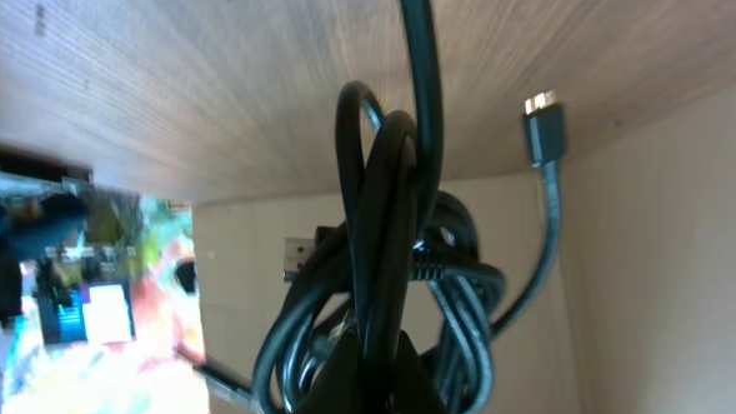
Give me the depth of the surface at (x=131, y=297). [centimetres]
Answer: 216.4 cm
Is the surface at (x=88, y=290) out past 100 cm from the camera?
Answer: Yes
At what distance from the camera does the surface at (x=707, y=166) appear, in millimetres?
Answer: 444 mm
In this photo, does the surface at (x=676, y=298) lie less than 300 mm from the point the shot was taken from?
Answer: No
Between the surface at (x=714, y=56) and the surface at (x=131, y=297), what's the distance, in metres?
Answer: 2.469 m
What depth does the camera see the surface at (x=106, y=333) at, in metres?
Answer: 2.055 m
